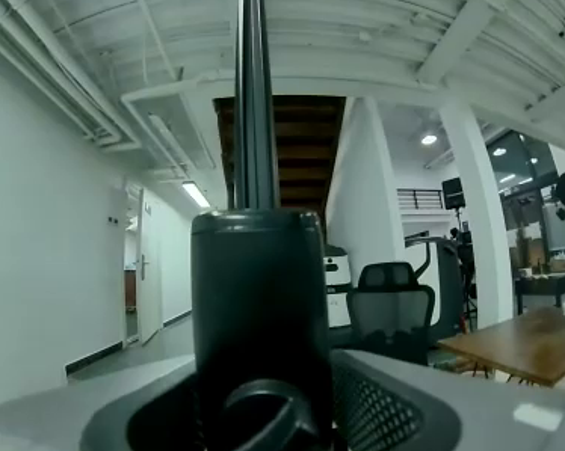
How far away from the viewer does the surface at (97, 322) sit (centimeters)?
179.1 cm.
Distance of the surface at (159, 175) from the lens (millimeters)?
3112 mm.
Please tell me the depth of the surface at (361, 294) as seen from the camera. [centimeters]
131.2 cm.
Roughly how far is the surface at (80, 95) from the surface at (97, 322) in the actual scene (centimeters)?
211.8 cm.
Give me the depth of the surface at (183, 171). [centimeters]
301.5 cm.
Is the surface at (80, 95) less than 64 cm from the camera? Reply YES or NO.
NO.
